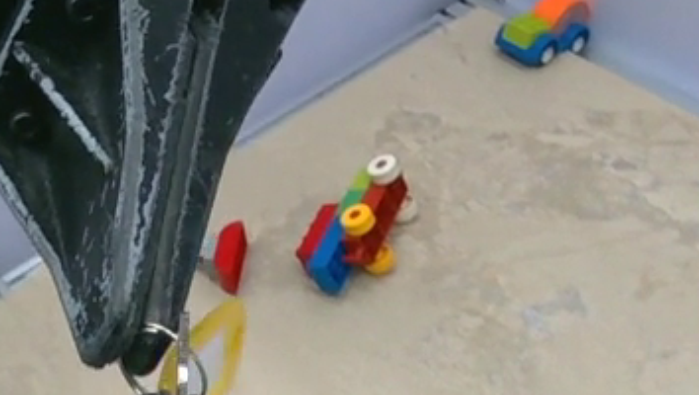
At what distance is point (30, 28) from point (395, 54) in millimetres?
858

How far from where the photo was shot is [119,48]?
180 millimetres

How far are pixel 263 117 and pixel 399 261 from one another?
0.897 feet

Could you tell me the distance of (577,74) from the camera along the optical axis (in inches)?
37.45

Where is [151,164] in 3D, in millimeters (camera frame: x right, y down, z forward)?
(-36, -6, 154)

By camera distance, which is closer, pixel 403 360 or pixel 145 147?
pixel 145 147

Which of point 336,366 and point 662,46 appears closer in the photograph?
point 336,366

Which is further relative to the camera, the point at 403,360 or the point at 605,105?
the point at 605,105

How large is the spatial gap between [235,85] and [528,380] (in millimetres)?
570

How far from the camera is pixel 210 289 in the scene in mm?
778

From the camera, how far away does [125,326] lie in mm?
143

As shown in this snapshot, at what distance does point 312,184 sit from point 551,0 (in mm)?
319

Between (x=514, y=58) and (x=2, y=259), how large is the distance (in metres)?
0.577

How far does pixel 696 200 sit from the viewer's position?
2.683 feet

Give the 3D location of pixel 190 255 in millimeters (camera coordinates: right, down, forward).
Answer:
(-30, 11, 158)

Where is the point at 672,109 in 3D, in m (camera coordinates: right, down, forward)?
(0.300, -0.079, 0.902)

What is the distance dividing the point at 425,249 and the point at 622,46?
33.0 centimetres

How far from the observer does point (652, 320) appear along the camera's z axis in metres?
0.728

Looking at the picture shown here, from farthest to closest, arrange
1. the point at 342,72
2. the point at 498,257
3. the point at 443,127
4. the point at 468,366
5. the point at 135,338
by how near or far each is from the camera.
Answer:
the point at 342,72 > the point at 443,127 > the point at 498,257 > the point at 468,366 > the point at 135,338

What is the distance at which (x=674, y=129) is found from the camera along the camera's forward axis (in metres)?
0.883

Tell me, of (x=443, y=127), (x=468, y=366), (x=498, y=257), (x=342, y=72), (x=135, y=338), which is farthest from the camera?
(x=342, y=72)

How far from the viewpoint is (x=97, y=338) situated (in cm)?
14.3

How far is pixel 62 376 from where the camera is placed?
71.7 cm
